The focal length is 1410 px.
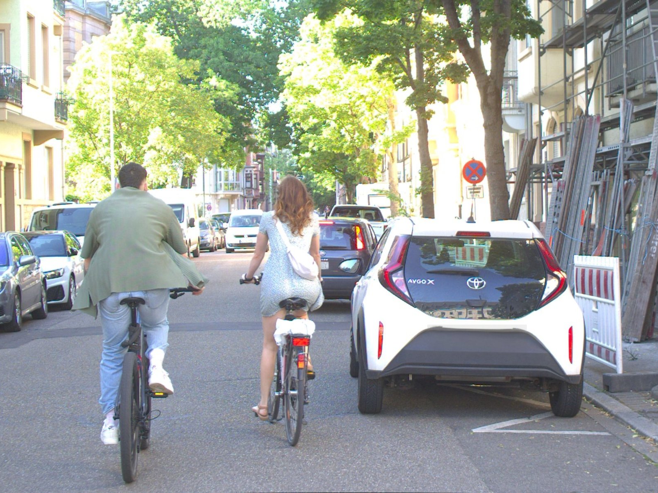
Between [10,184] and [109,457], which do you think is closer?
[109,457]

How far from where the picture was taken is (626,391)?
38.9ft

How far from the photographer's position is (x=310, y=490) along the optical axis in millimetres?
8172

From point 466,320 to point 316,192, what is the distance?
5.04ft

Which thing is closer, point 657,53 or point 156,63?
point 657,53

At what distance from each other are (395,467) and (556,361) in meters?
2.10

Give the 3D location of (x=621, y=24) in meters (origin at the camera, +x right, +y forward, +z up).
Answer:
(5.52, 26.54, 4.17)

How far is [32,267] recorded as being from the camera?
67.9ft

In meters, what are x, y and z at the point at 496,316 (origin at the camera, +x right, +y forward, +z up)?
(1.24, 10.42, -0.52)

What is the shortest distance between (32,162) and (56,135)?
2.99 m

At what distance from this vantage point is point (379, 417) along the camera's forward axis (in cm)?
1068

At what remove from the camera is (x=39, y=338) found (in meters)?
19.2

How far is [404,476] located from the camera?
28.0 ft

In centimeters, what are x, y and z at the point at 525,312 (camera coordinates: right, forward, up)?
(146, 1044, -48)

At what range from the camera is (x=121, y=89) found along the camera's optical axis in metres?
67.6

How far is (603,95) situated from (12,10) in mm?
16758

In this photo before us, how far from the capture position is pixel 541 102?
113ft

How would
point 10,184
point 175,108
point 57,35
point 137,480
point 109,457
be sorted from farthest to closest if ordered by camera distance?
1. point 175,108
2. point 57,35
3. point 10,184
4. point 109,457
5. point 137,480

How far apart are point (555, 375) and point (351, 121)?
6146 cm

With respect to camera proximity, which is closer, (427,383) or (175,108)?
(427,383)

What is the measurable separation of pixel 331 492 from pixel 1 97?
32229mm

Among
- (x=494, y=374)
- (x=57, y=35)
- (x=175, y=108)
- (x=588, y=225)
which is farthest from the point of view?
(x=175, y=108)

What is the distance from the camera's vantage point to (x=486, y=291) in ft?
34.4
